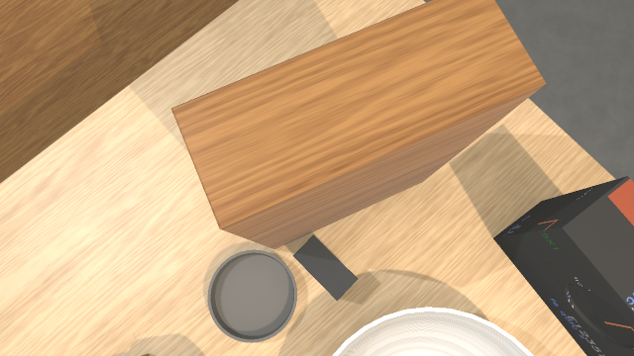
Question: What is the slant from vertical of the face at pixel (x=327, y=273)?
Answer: 90°

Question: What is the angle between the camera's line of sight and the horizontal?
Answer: 78°

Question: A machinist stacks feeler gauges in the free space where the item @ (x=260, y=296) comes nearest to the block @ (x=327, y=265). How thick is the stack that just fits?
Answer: 9 mm

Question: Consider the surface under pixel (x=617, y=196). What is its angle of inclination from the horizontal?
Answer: 0°

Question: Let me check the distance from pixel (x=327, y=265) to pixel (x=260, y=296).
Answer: 69 mm

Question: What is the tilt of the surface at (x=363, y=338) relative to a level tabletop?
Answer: 60°

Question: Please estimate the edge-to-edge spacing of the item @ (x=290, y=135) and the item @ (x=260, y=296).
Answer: 4 mm

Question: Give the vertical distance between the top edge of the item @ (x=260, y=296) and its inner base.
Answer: 11 mm

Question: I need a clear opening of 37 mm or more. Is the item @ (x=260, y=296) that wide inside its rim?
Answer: yes

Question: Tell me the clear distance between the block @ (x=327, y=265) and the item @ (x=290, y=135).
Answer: 5 mm

